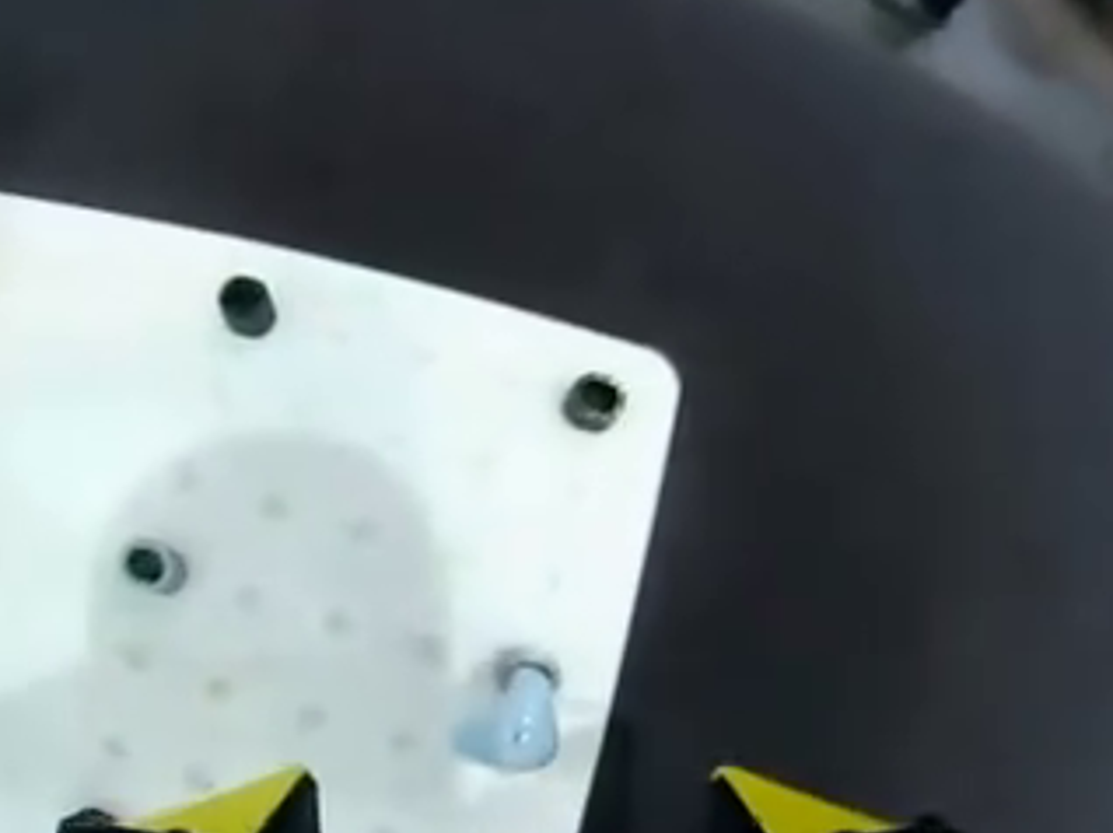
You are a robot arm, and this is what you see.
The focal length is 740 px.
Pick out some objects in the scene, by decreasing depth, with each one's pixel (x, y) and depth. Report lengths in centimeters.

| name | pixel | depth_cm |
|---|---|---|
| black hex nut | [593, 404] | 15.7 |
| black hex nut | [246, 306] | 14.8 |
| black hex nut | [152, 565] | 13.4 |
| light blue plastic part | [516, 729] | 12.6 |

